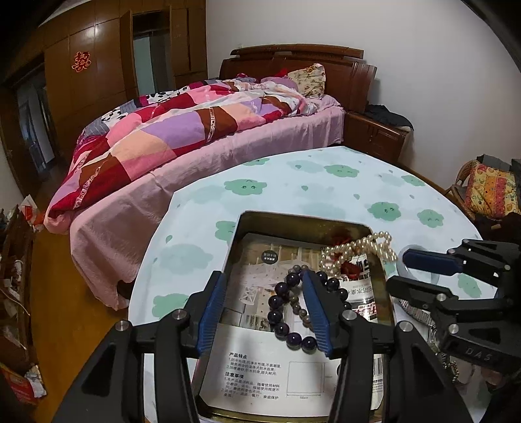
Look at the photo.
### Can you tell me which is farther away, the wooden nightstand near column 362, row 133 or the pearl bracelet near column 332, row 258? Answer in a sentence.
The more distant is the wooden nightstand.

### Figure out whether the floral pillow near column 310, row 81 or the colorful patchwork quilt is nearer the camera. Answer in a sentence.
The colorful patchwork quilt is closer to the camera.

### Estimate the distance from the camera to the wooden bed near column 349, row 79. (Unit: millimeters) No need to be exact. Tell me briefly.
Estimated at 1233 mm.

